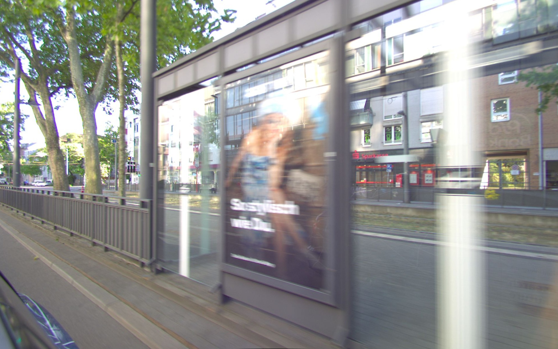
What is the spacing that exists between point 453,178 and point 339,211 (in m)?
12.6

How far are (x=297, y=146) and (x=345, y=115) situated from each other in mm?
413

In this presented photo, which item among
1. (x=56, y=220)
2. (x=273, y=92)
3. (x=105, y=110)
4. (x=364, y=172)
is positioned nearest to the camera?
(x=364, y=172)

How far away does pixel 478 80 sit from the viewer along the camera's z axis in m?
1.54

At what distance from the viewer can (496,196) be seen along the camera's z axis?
1.47 meters

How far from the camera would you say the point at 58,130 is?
17253mm

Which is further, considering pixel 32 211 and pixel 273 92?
pixel 32 211

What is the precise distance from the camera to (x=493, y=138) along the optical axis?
4.89 ft

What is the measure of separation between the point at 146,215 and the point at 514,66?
10.1 m

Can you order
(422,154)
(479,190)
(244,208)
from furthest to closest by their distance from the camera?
(244,208)
(422,154)
(479,190)

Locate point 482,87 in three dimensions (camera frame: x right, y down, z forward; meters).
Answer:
(1.10, -0.44, 1.53)

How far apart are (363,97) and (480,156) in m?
0.80

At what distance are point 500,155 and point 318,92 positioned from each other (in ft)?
3.72

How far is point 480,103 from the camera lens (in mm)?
1522

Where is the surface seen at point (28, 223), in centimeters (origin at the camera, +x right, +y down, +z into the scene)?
(-735, 144, 866)

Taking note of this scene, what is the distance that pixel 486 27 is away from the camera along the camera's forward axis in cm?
146

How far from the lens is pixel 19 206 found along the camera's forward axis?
10458mm

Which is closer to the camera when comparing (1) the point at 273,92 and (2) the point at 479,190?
(2) the point at 479,190

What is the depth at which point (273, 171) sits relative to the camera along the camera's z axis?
2424mm

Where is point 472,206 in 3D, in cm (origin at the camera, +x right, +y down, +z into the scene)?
(105, 17, 154)

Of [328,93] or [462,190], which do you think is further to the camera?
[328,93]

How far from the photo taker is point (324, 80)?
2.10 m

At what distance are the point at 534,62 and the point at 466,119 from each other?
193 centimetres
